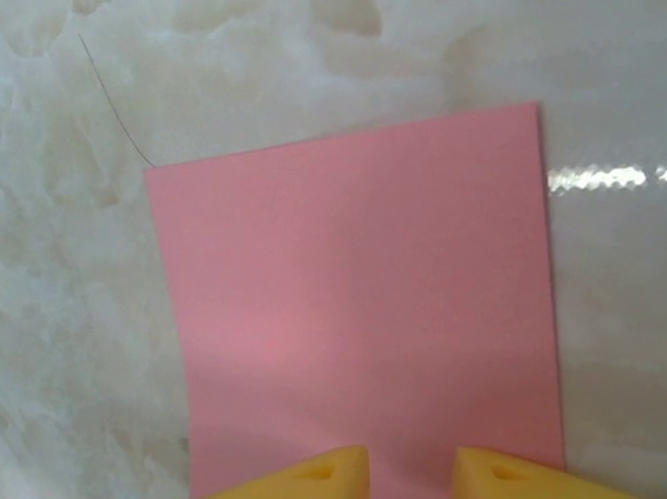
Operator: What would it take, sideways and vertically, for the arm to point at the thin curved scratch?
A. 7.8cm to the right, 7.1cm down B. 7.8cm to the left, 7.1cm up C. 7.8cm to the left, 7.1cm down D. 7.8cm to the right, 7.1cm up
Robot: B. 7.8cm to the left, 7.1cm up
Operator: What would it take, sideways and vertically, for the arm to point at the pink paper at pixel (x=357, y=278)?
A. 1.0cm to the left, 3.1cm up B. 1.0cm to the left, 3.1cm down
Robot: A. 1.0cm to the left, 3.1cm up
Operator: How far ahead of the fingertips is the thin curved scratch, measured along the gripper's pointing direction?
A. 6.3cm B. 0.7cm C. 3.0cm D. 1.4cm
Robot: A. 6.3cm
Operator: How far should the end effector advance along its axis to be level with the pink paper?
Robot: 1.5cm.
